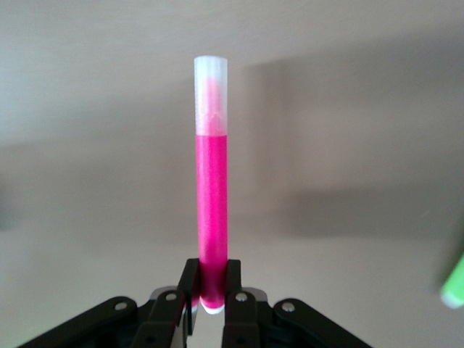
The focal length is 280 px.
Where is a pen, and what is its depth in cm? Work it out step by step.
Location: (211, 210)
Edges: (209, 313), (212, 56)
Apparent span = sqrt((212 - 209)**2 + (313 - 56)**2) = 257 px
Real span ~ 13.1 cm
Distance from the camera = focal length * real span / apparent span = 280 * 13.1 / 257 = 14.3 cm
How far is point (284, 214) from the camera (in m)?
0.210
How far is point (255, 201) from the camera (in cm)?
21.1
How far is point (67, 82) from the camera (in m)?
0.207
